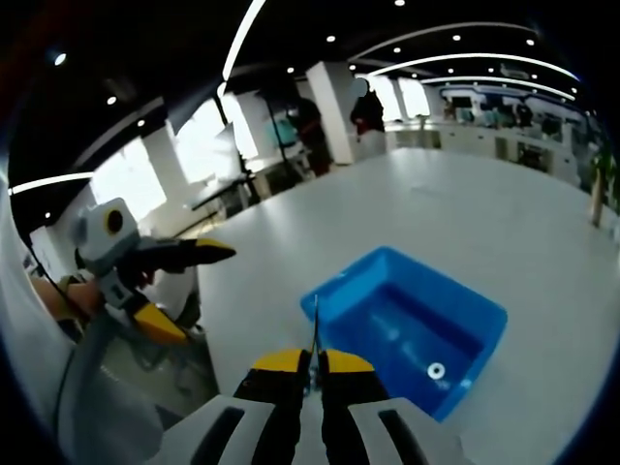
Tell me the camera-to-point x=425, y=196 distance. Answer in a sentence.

The camera sees point x=425, y=196 at a depth of 17.3 inches.

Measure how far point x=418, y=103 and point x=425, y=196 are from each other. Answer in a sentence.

The segment joining point x=418, y=103 and point x=425, y=196 has a length of 236.6 inches.

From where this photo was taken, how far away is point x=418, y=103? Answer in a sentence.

Looking through the camera, point x=418, y=103 is about 161.2 inches away.

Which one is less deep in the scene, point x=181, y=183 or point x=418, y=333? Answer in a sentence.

Between point x=181, y=183 and point x=418, y=333, the one closer to the camera is point x=418, y=333.

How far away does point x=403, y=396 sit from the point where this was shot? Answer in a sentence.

In camera coordinates, point x=403, y=396 has a depth of 5.2 inches.

